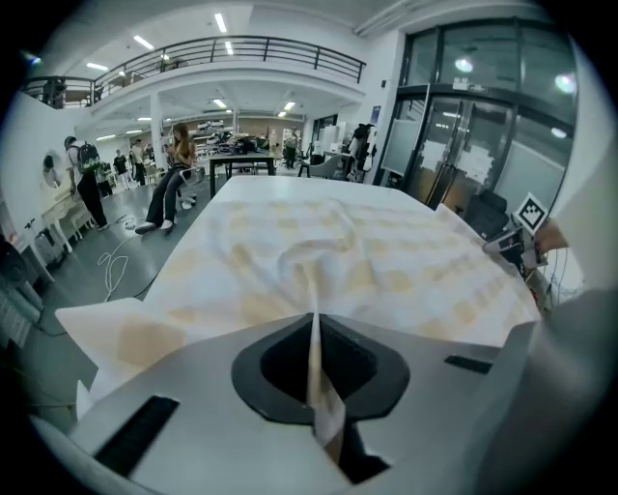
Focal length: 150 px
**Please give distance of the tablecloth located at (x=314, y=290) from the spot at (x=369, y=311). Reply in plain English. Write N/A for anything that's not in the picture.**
In the real scene, the tablecloth located at (x=314, y=290) and the spot at (x=369, y=311) are separated by 6.1 cm, point to point.

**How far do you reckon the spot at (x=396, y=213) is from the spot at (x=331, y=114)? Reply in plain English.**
The direct distance between the spot at (x=396, y=213) and the spot at (x=331, y=114) works out to 630.3 cm.

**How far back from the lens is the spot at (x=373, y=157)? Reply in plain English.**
By my estimate, the spot at (x=373, y=157) is 285.1 cm from the camera.

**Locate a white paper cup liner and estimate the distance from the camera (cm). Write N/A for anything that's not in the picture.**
N/A

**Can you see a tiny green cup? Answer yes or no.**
no

